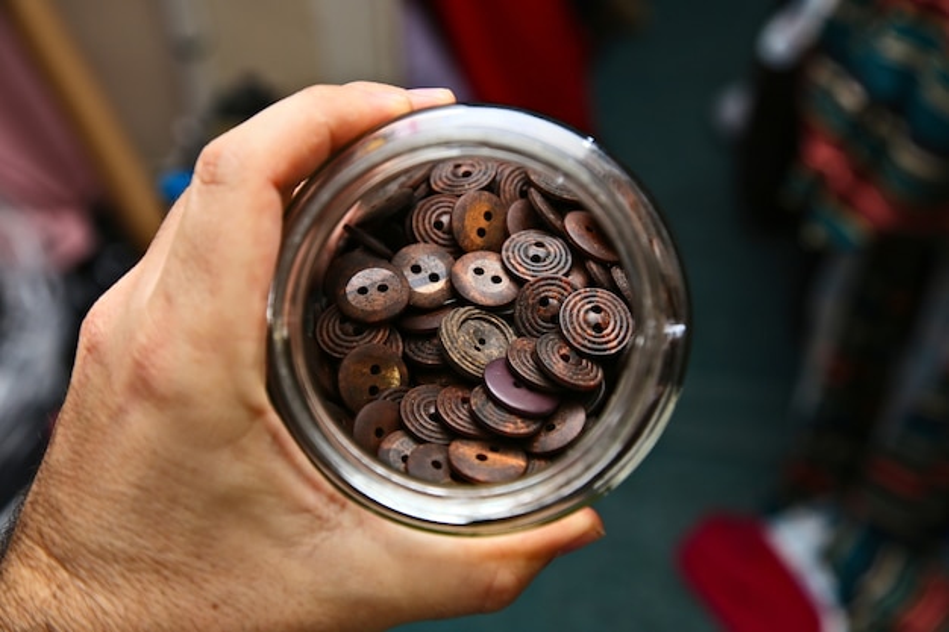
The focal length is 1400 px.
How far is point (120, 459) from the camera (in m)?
0.29
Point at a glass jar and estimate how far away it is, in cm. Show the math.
Position in the image: (366, 199)
Edge pixels: (317, 172), (635, 463)
Size in pixels = sqrt((635 - 317)**2 + (463 - 172)**2) = 431 px
Actual size ~ 8.8 cm
Depth = focal length * actual size / size in pixels = 1400 * 8.8 / 431 = 28.6 cm
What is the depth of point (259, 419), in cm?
28.1
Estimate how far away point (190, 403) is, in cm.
27.7
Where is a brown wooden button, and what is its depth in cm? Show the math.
Position in the image: (487, 461)
Edge pixels: (449, 456), (526, 467)
Size in pixels = sqrt((526 - 449)**2 + (467 - 456)**2) = 78 px
Actual size ~ 1.6 cm
Depth = focal length * actual size / size in pixels = 1400 * 1.6 / 78 = 28.7 cm
